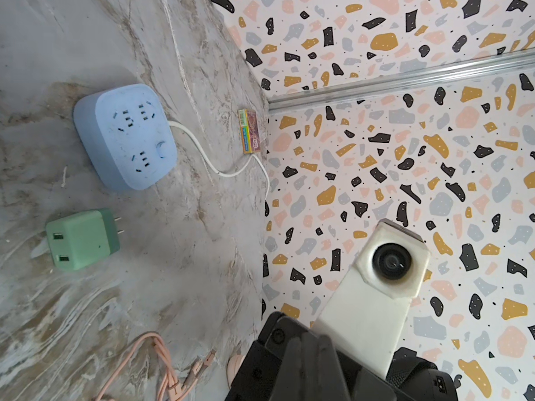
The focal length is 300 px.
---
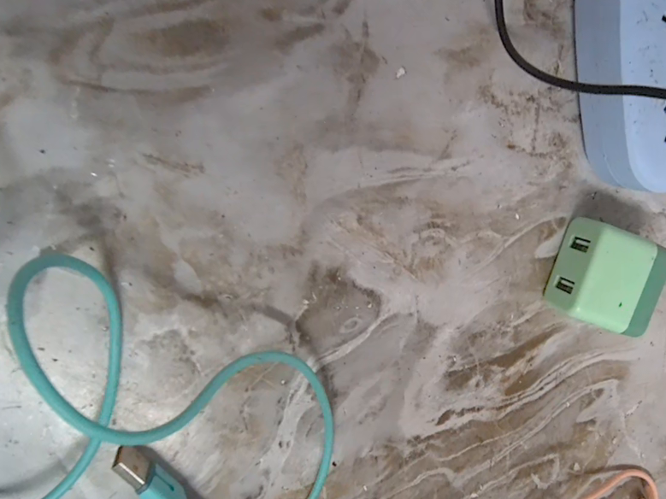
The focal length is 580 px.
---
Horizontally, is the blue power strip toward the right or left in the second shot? Right.
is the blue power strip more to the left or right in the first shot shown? Left.
